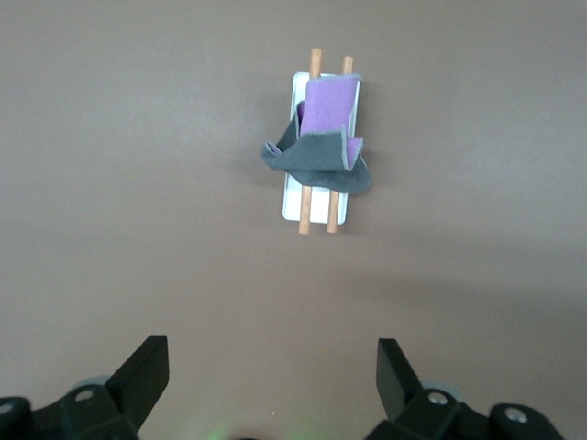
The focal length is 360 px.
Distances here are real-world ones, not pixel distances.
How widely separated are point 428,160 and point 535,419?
1.774 ft

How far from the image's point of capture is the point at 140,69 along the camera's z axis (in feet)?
1.935

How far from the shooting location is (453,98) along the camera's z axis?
0.571 meters

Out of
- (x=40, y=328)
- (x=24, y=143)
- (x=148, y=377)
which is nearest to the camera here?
(x=148, y=377)

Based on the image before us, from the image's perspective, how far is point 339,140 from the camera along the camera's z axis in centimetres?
44.6

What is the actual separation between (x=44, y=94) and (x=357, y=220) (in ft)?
1.893

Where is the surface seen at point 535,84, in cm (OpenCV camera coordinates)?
(38.1, -22.2, 56.1)

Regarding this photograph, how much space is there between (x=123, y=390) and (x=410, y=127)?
567 mm

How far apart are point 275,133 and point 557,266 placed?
0.528 m

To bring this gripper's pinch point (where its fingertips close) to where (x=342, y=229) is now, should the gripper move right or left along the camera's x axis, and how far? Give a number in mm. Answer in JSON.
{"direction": "right", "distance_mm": 89}

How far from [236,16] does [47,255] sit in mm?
537

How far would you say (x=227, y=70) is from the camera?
583mm

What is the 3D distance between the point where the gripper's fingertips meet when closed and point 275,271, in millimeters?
464

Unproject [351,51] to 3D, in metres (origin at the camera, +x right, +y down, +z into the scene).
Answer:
(0.089, -0.278, 0.570)

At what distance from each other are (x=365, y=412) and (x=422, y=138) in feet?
1.648

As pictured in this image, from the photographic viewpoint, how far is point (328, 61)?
1.882 feet

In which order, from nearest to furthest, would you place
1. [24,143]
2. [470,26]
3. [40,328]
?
[470,26]
[24,143]
[40,328]

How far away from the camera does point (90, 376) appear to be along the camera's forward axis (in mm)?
674

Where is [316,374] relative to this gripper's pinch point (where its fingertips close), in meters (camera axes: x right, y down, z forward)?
(0.048, 0.214, 0.485)

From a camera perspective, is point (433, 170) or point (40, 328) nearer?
point (433, 170)

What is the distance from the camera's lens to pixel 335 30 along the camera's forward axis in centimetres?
56.7

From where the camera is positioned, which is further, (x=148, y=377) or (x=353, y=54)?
(x=353, y=54)

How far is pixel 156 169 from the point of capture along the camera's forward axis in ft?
2.008

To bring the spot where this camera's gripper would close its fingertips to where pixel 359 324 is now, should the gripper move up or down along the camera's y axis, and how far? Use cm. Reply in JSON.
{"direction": "down", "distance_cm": 11.8}

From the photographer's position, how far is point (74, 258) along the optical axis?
64.2 cm

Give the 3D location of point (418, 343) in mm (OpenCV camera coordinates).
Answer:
(218, 213, 631)

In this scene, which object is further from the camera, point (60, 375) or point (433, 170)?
point (60, 375)
